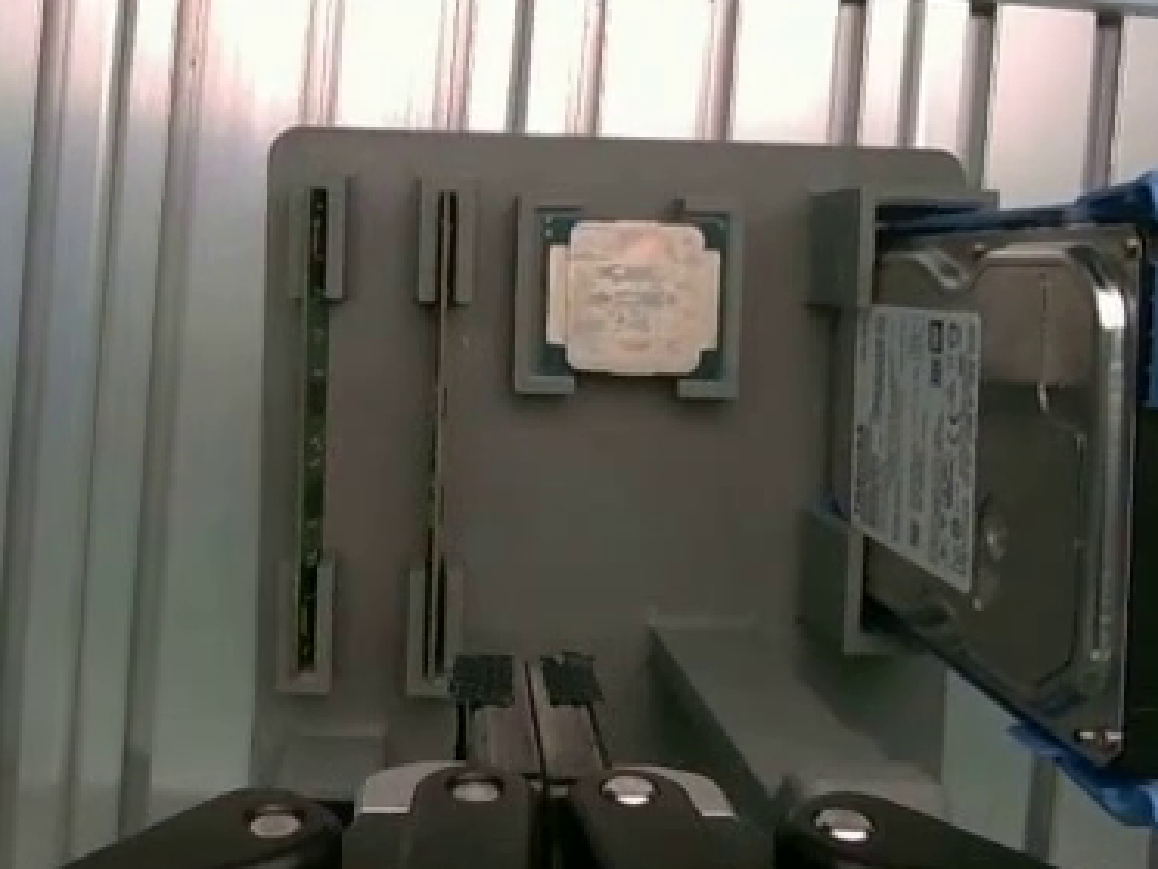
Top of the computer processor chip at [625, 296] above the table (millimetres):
22
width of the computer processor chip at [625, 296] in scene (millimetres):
50
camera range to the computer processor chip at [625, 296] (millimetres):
347
